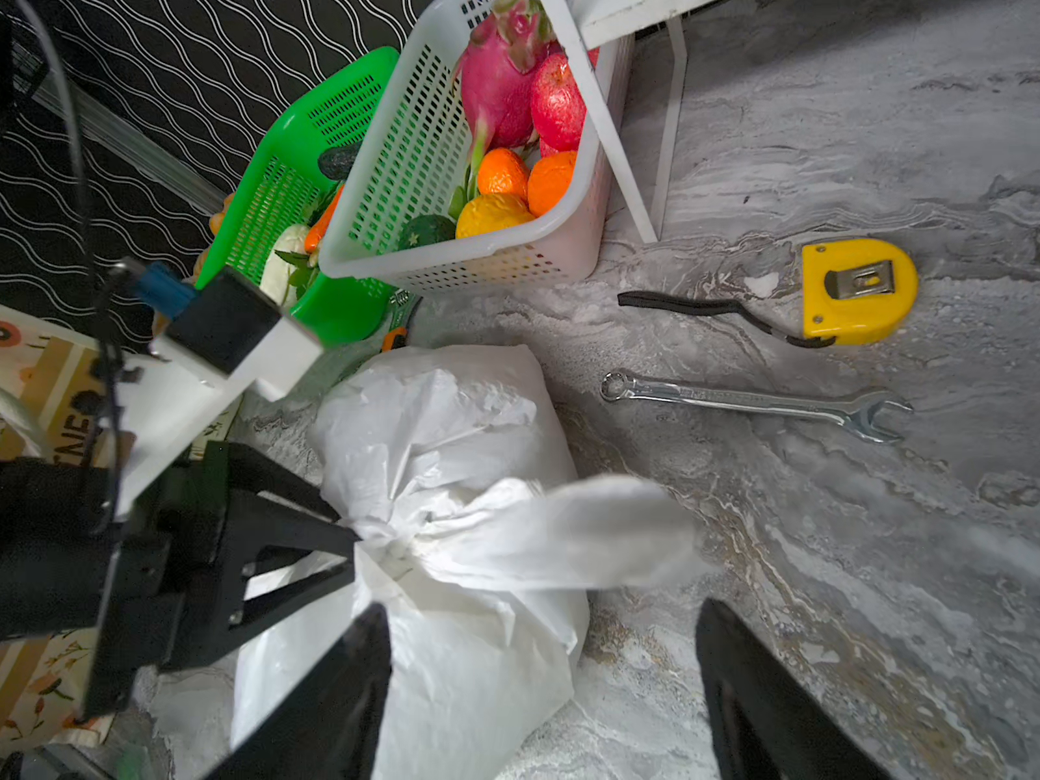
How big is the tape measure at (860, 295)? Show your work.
Real size ≈ 5.8 cm
Edges: (859, 239), (862, 344)
Size in pixels = √((862 − 859)² + (344 − 239)²) = 105 px
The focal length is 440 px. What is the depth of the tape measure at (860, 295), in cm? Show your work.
Depth = focal length × real size / size in pixels = 440 × 5.8 / 105 = 24.3 cm
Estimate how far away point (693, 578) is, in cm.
25.1
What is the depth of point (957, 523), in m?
0.207
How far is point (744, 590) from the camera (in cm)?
23.7
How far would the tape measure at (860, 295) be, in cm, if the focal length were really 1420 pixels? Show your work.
Depth = focal length × real size / size in pixels = 1420 × 5.8 / 105 = 78.4 cm
